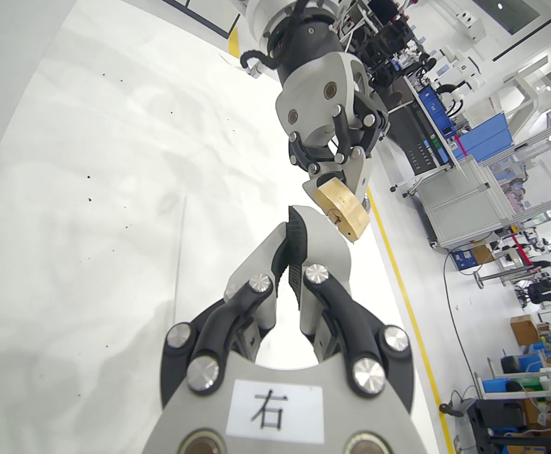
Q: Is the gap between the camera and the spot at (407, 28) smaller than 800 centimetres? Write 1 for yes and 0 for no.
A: 1
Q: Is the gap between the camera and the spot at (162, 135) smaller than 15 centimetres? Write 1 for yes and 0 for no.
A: 0
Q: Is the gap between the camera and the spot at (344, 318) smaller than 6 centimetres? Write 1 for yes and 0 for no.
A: 0
